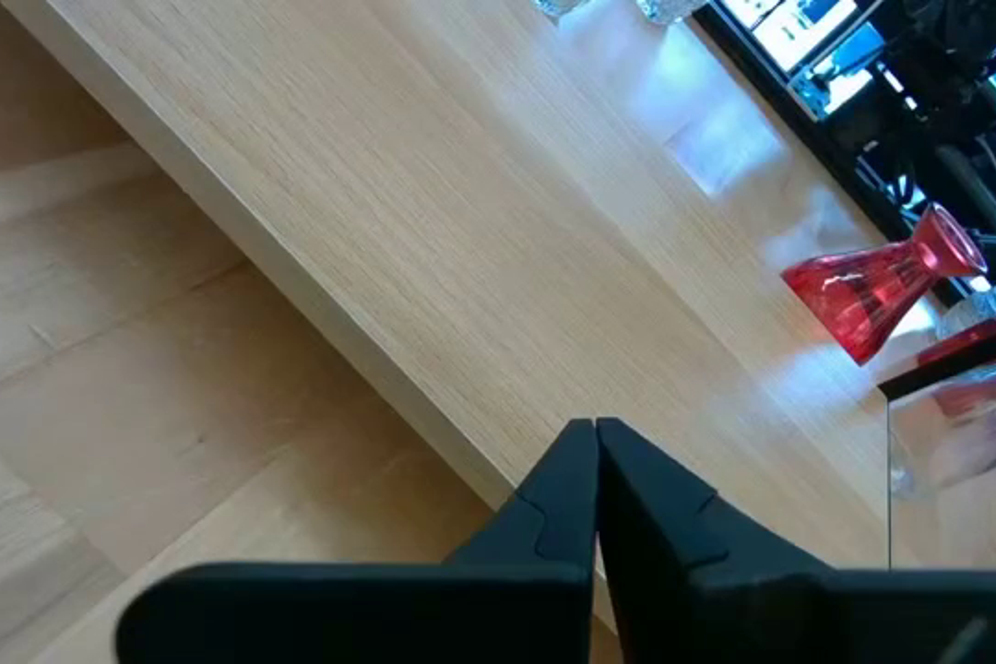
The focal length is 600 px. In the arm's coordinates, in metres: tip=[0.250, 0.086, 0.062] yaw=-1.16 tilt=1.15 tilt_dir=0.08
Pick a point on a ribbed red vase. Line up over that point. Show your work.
Ribbed red vase: at (858, 288)
Where the gripper would land: (415, 552)
Offset right in the image ≈ 0.207 m
Offset up in the image ≈ 0.166 m
Image right, in the arm's axes = (cos(yaw), sin(yaw)) = (cos(-1.16), sin(-1.16)) = (0.399, -0.917)
Image up, in the arm's axes = (-sin(yaw), cos(yaw)) = (0.917, 0.399)
Move = offset right * image right + offset up * image up = 0.207 * (0.399, -0.917) + 0.166 * (0.917, 0.399) = (0.235, -0.124) m
Goal = tip + move = (0.250, 0.086) + (0.235, -0.124) = (0.485, -0.038) m
Distance to move = sqrt(0.235^2 + (-0.124)^2) = 0.266 m
Lined up before moving (within 0.02 m)? 0.266 >= 0.02, so no
